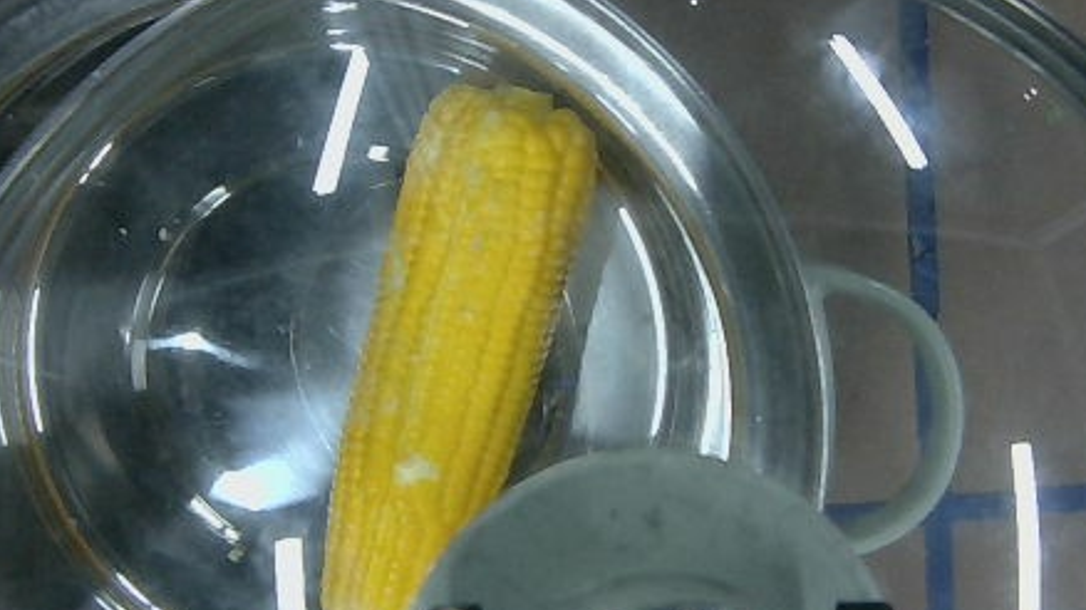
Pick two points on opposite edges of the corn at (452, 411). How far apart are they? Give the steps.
Actual size: about 4.7 cm
Endpoints: (354, 382), (523, 432)
Apparent size = sqrt((523 - 354)^2 + (432 - 382)^2) = 176 px
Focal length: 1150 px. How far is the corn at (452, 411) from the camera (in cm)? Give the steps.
Distance from the camera = focal length * actual size / apparent size = 1150 * 4.7 / 176 = 30.7 cm
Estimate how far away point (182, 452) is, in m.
0.320
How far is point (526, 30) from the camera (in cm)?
23.9
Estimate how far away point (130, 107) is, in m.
0.192
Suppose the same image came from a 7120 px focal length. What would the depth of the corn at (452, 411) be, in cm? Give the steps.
Distance from the camera = focal length * actual size / apparent size = 7120 * 4.7 / 176 = 190.1 cm
